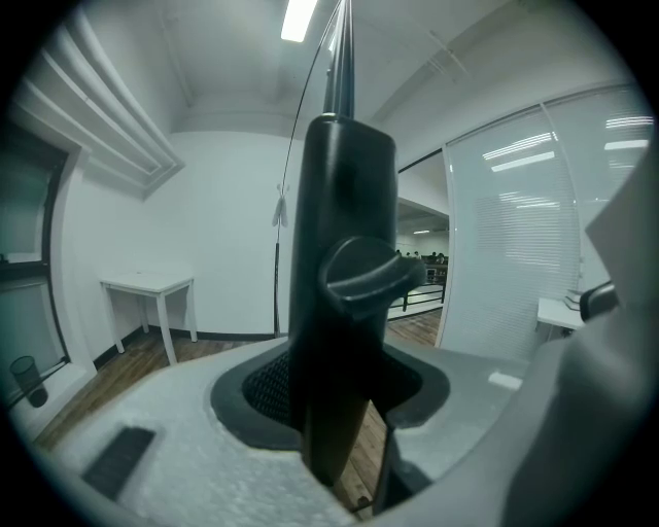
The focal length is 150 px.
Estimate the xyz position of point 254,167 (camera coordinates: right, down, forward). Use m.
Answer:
(-0.882, -1.101, 1.550)

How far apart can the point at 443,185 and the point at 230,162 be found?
13.206 ft

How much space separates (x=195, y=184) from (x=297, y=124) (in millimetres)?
1559

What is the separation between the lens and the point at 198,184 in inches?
53.21

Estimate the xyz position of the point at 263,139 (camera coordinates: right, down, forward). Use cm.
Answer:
(-83.2, -151.2, 154.4)

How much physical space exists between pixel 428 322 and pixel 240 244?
10.316 ft

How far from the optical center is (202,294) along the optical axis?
4.742 ft

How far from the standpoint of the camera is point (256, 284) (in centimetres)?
164.8

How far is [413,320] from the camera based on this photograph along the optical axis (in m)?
2.49

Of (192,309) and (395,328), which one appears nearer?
(192,309)

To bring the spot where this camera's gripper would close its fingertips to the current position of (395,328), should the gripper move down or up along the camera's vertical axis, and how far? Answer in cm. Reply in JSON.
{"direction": "down", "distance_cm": 99.6}

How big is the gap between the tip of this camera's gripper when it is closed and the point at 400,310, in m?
3.04

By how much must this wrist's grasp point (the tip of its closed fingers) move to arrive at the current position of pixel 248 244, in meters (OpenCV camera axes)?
(-0.911, -0.239, 1.489)

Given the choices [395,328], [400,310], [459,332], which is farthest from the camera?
[400,310]

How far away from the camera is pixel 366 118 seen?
2100 millimetres

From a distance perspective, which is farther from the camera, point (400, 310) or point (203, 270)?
point (400, 310)

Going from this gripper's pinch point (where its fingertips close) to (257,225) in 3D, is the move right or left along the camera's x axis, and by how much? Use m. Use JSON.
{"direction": "left", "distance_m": 0.814}

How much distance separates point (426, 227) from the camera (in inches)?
139.21

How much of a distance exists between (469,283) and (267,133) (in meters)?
2.85

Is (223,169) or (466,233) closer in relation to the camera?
(466,233)

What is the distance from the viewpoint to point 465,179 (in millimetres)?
1127

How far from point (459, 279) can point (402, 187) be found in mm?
1938

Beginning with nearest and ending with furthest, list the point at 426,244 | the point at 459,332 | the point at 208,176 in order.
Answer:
the point at 459,332
the point at 208,176
the point at 426,244

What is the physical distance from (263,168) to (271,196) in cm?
36.7

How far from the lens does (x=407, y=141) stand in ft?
6.06

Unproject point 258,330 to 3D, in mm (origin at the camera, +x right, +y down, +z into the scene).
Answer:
(-855, 838, 1675)

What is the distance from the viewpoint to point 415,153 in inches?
69.15
